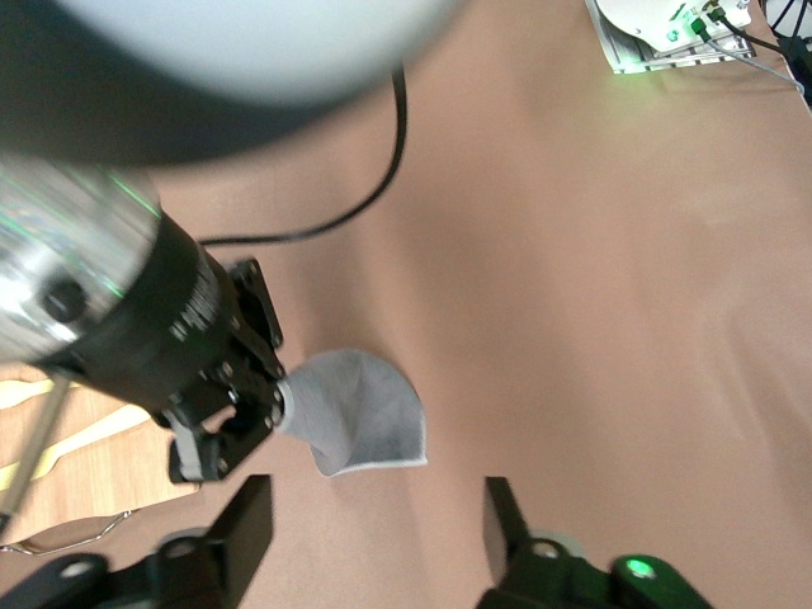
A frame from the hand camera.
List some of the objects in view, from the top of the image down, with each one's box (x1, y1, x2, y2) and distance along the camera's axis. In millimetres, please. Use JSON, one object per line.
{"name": "wooden cutting board", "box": [0, 365, 198, 543], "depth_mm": 474}
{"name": "wooden utensil", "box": [0, 379, 80, 410], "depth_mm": 483}
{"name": "wooden utensil", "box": [0, 405, 150, 491], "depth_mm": 487}

